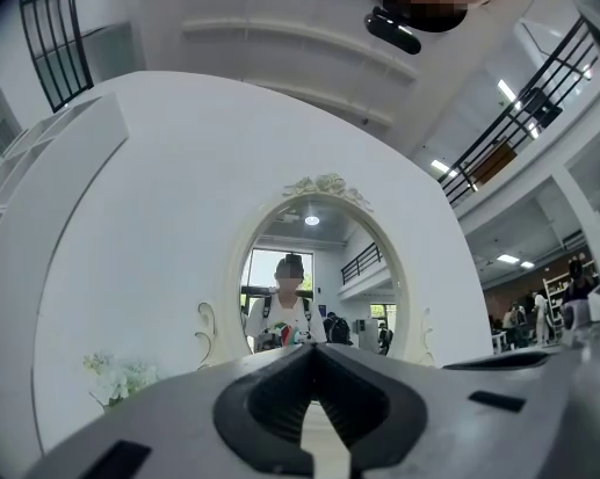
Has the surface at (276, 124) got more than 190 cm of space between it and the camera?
No
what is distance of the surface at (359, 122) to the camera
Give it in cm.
It's about 422.0 cm away.
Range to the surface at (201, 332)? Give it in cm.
Somewhere near 31.0 cm.
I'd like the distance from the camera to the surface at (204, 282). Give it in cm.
That's 37.0 cm.
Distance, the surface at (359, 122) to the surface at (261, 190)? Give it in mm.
5099 mm
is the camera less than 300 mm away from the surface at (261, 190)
No
